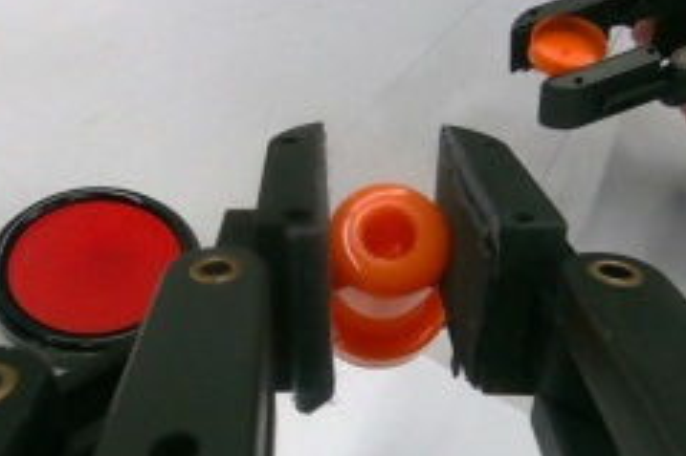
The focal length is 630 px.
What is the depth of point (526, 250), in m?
0.080
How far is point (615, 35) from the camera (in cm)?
43.4
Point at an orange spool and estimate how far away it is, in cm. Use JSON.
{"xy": [386, 225], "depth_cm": 10.2}
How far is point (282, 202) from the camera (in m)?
0.085
